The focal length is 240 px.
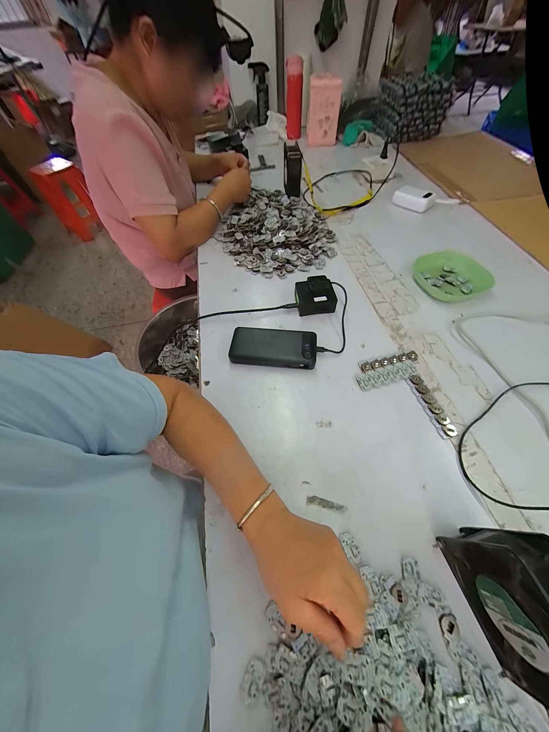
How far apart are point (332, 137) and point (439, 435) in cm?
132.3

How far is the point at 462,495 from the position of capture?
0.309 m

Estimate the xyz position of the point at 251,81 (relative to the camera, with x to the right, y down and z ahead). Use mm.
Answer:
(-110, -1380, 1138)

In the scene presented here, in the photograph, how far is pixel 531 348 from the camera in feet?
1.407

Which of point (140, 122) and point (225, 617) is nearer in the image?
point (225, 617)

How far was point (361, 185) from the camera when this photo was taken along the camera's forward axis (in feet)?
2.711

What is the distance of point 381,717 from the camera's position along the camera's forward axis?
206 mm

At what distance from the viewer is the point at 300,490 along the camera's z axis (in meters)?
0.326

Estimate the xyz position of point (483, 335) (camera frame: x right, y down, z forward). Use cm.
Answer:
(40.3, -5.9, 45.4)

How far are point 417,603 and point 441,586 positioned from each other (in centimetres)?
3.4

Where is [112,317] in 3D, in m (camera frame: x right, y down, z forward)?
(-1.068, -0.321, 1.548)

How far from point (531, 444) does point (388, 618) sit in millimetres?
315

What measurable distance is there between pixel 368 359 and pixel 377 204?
0.622 m

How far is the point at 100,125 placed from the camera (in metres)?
0.527

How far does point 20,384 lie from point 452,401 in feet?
1.736

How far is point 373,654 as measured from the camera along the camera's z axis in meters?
0.223

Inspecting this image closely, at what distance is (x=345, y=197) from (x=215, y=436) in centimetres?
91.2

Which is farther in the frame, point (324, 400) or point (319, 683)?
point (324, 400)

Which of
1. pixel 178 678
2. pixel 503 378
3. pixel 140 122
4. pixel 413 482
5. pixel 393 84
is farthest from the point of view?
pixel 393 84

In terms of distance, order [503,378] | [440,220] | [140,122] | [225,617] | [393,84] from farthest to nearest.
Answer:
[393,84], [440,220], [140,122], [503,378], [225,617]

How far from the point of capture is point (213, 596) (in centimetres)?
27.4

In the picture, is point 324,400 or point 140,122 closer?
point 324,400

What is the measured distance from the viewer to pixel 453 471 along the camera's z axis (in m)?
0.327
